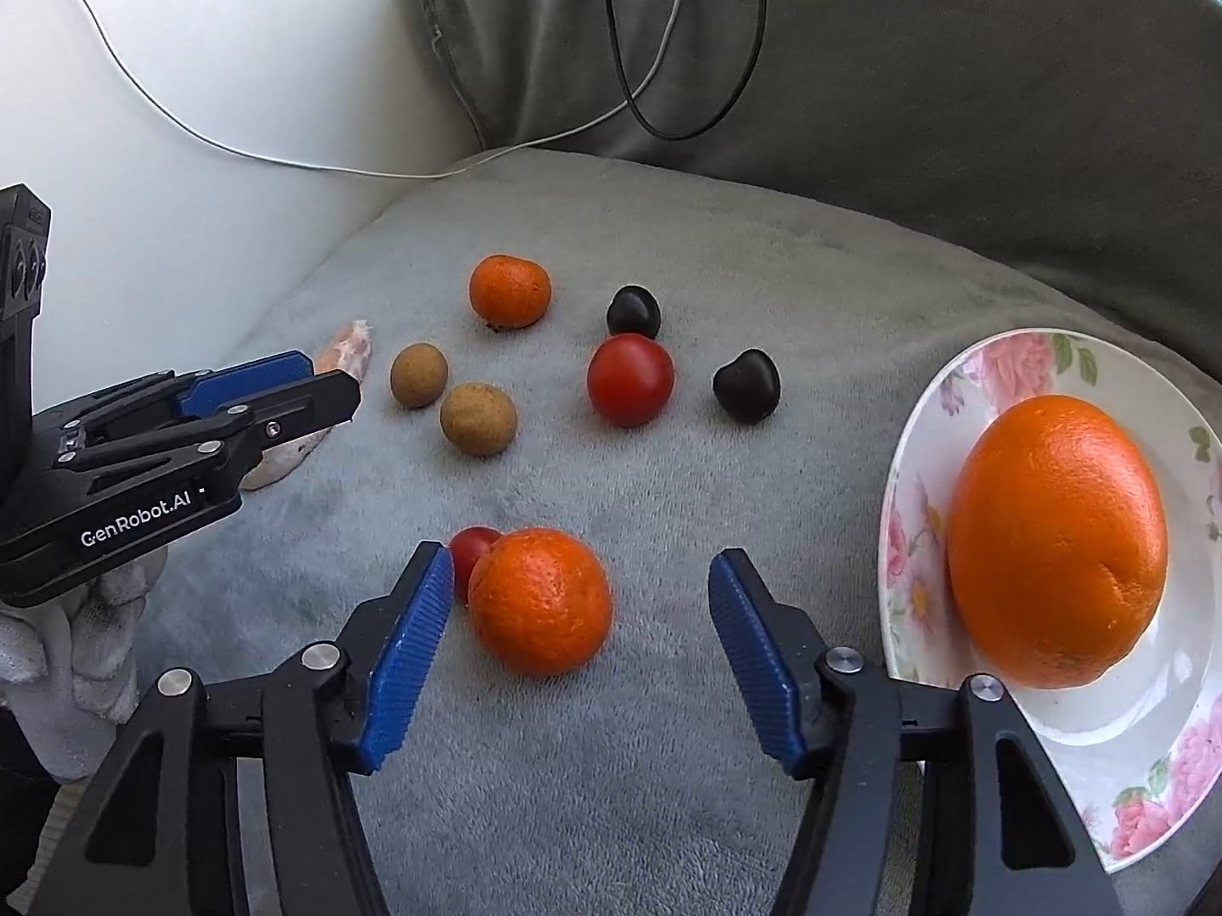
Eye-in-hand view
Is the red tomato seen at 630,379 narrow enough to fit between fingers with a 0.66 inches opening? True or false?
False.
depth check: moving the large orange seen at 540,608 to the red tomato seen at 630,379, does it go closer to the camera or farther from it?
Farther.
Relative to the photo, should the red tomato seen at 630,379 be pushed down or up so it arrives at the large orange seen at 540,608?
Down.
